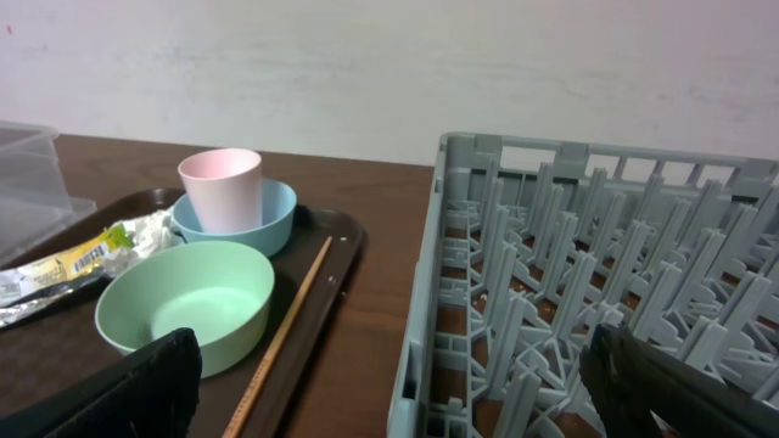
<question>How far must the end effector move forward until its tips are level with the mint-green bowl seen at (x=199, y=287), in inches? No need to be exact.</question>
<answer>8 inches</answer>
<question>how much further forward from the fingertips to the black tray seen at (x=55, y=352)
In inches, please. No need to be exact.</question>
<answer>6 inches</answer>
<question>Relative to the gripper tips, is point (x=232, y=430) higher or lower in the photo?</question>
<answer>Lower</answer>
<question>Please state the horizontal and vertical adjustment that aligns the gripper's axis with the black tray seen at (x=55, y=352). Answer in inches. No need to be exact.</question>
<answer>Left by 10 inches; down by 6 inches</answer>
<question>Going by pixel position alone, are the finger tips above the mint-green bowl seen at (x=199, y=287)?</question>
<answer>No</answer>
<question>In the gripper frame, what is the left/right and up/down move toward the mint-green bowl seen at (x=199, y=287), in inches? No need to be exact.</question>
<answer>Left by 6 inches; down by 5 inches</answer>
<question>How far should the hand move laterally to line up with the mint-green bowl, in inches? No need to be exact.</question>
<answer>Left by 6 inches</answer>
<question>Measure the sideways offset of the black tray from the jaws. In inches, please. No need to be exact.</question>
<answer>Left by 10 inches</answer>
